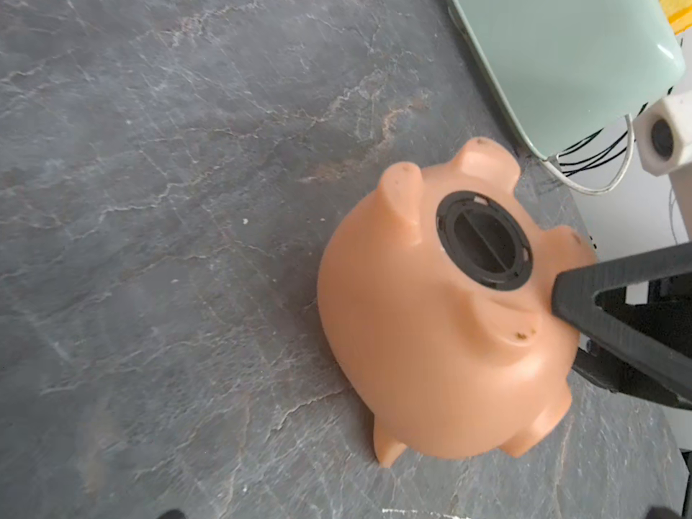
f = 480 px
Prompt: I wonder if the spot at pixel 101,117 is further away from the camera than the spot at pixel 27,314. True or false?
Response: true

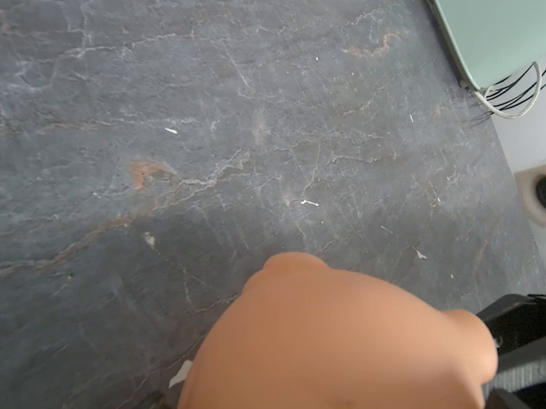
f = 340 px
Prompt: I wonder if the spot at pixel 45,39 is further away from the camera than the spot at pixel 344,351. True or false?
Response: true

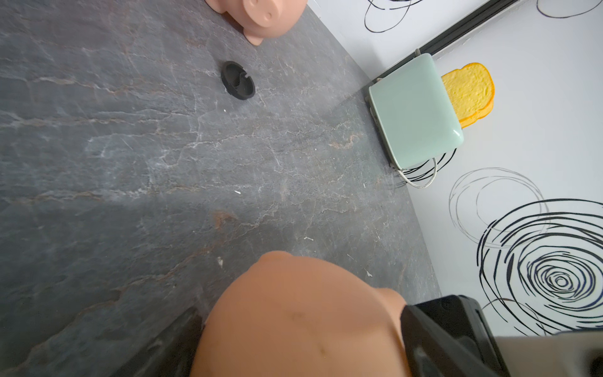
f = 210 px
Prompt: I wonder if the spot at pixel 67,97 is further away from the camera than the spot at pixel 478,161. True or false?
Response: false

